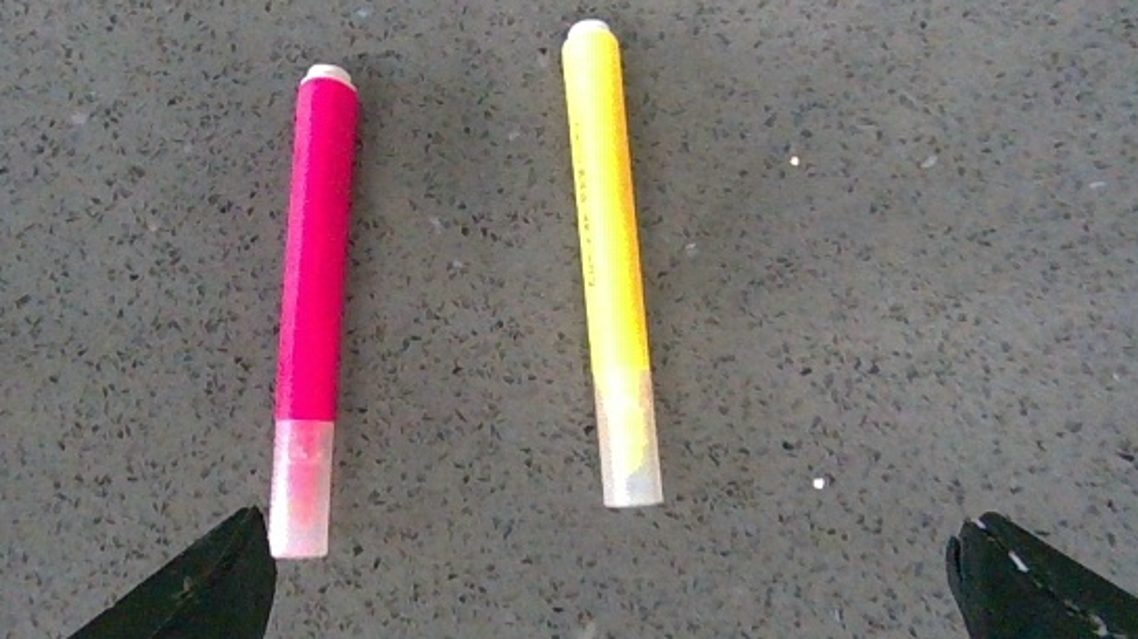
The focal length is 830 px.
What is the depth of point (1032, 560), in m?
0.086
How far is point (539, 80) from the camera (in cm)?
23.2
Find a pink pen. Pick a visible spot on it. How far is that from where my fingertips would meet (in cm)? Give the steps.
Where the fingertips would meet: at (594, 537), depth ≈ 10.0 cm
Pink pen: at (326, 99), depth ≈ 21.9 cm
Ahead = object depth - fingertip depth = 21.9 - 10.0 = 11.9 cm
Right of the fingertips ≈ -6.1 cm
Down from the fingertips ≈ -8.9 cm
Straight-line distance = sqrt(ahead^2 + right^2 + down^2) = sqrt(11.9^2 + (-6.1)^2 + (-8.9)^2) = 16.1 cm
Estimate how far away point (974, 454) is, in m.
0.217
